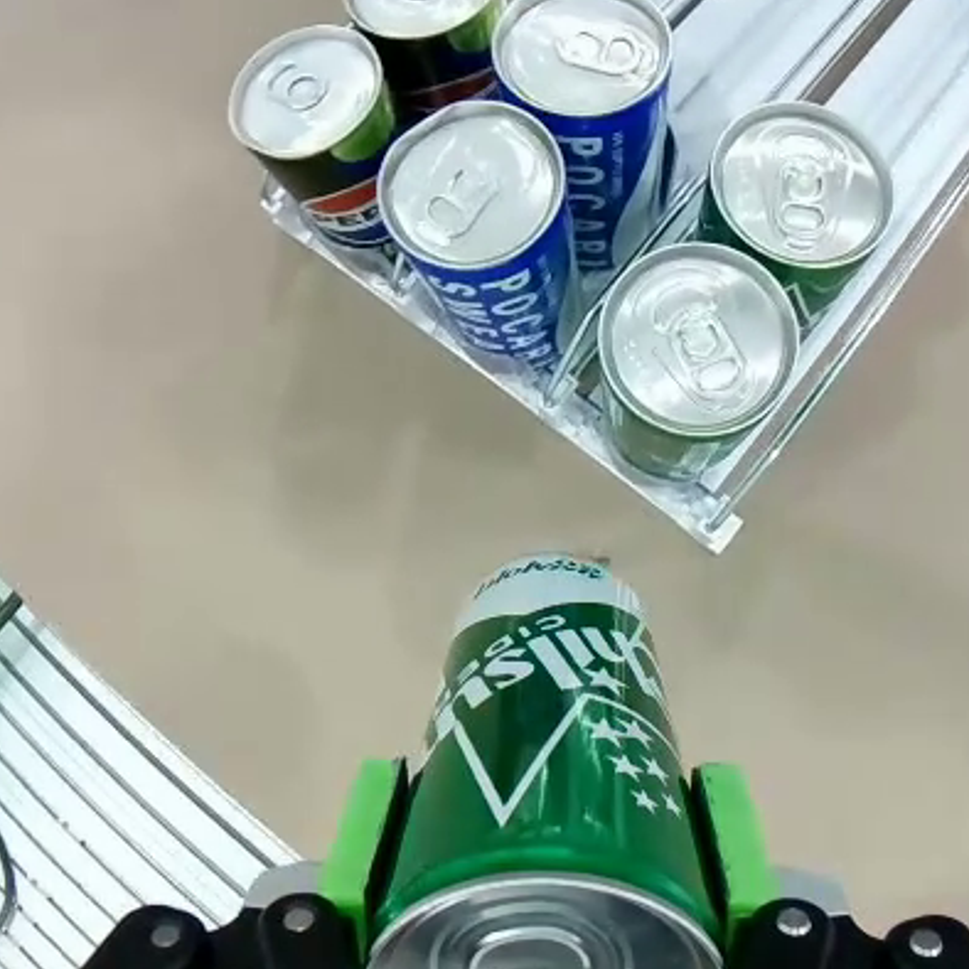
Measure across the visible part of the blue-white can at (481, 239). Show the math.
Physical size ≈ 4.6 cm
Opposite edges: (404, 251), (569, 226)
Apparent size = √((569 − 404)² + (251 − 226)²) = 167 px
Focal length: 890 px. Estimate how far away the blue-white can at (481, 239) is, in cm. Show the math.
Distance = focal length × physical size / apparent size = 890 × 4.6 / 167 = 24.5 cm
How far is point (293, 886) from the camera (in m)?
0.113
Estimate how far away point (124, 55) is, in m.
0.391
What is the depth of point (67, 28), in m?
0.396
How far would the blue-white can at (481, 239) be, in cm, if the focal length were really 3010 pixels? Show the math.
Distance = focal length × physical size / apparent size = 3010 × 4.6 / 167 = 82.9 cm
